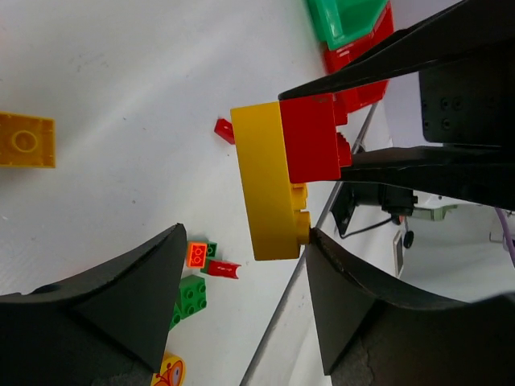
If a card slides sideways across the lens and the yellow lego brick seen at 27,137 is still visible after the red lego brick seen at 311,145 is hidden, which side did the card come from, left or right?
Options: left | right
right
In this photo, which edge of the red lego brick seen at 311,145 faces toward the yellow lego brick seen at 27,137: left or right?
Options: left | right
left
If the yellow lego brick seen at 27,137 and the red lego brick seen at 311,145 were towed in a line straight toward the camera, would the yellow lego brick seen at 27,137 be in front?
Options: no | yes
no
